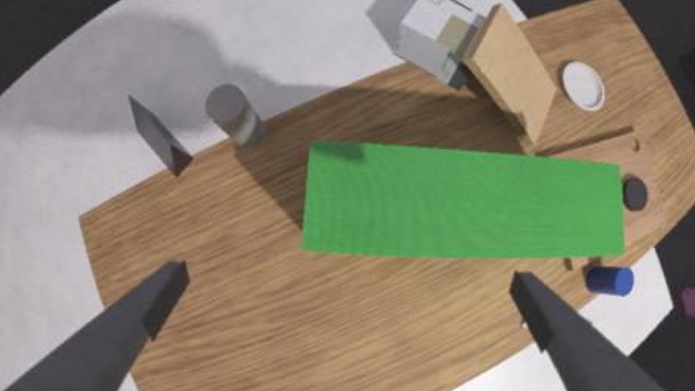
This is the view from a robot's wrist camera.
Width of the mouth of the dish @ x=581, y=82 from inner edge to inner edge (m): 0.046
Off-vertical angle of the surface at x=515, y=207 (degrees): 90
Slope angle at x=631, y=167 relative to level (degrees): 0
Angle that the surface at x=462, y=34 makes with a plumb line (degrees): 90
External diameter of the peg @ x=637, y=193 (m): 0.032
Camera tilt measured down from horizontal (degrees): 81
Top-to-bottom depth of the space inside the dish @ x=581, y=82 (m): 0.006
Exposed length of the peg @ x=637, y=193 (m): 0.008
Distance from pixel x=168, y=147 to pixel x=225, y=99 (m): 0.066
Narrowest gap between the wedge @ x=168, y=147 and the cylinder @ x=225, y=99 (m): 0.040
